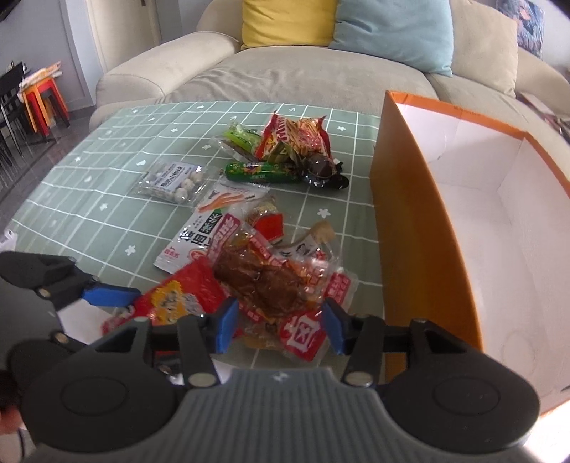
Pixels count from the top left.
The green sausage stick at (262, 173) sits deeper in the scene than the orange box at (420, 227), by 14.6 centimeters.
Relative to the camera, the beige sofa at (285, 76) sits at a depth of 56.3 centimeters.
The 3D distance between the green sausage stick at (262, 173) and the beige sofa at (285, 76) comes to 41.8 centimeters.
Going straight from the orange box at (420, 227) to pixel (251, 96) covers 50.9 centimeters.
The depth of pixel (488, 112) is 49.1 centimeters.
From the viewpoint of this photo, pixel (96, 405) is 3.9 centimeters away.
